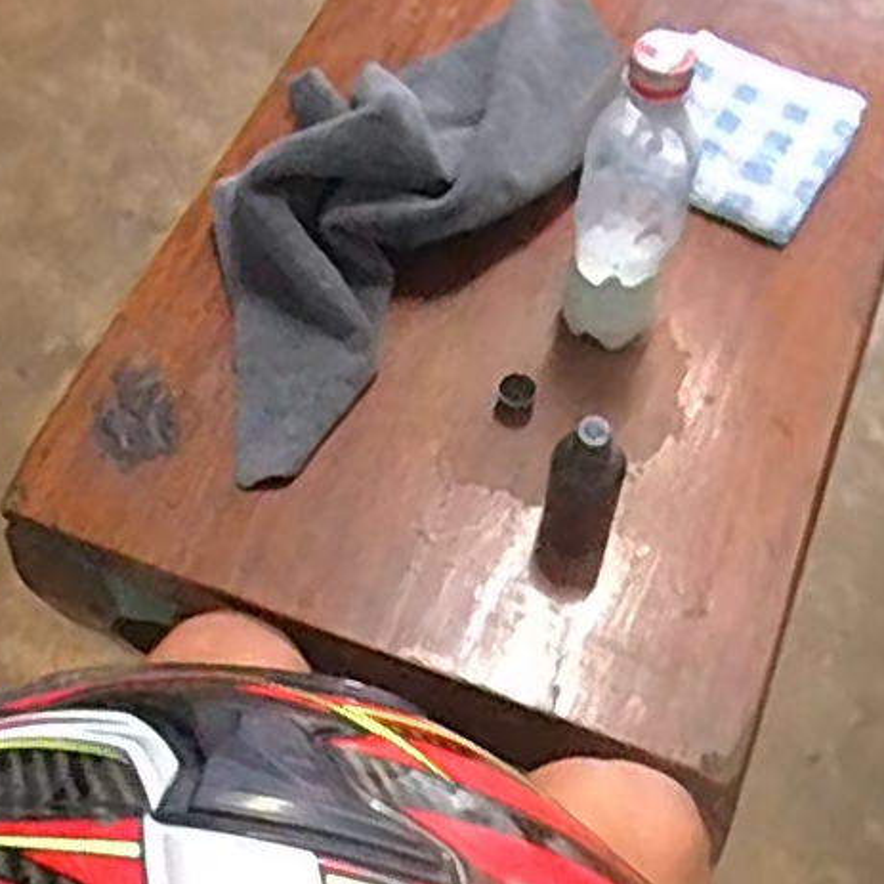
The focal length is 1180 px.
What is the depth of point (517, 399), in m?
0.635
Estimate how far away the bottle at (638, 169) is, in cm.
60.4
